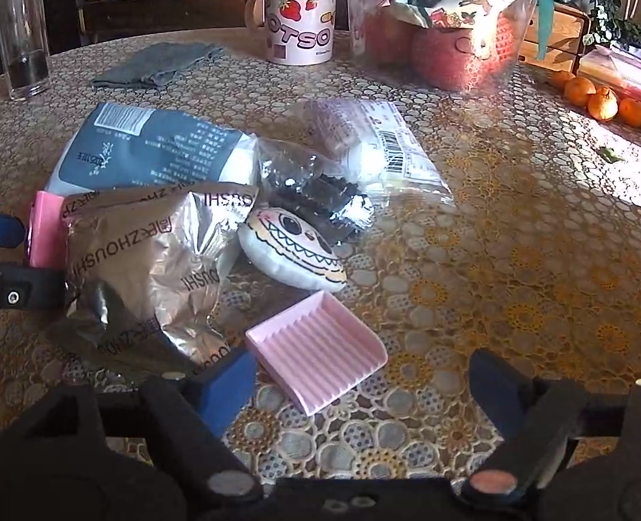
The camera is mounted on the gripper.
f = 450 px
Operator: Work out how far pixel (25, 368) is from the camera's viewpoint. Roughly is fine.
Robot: 0.17 m
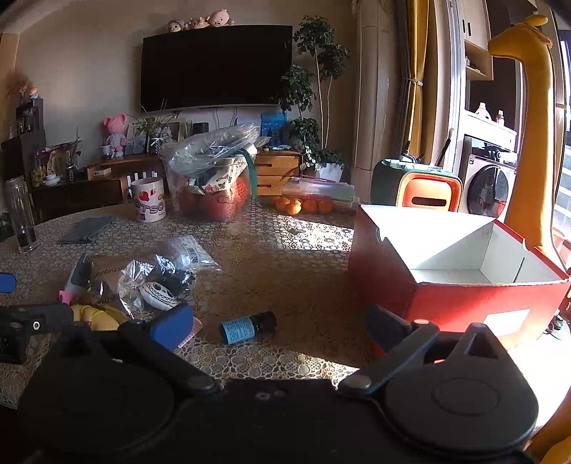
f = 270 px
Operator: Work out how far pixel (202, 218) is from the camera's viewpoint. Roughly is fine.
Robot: 0.60 m
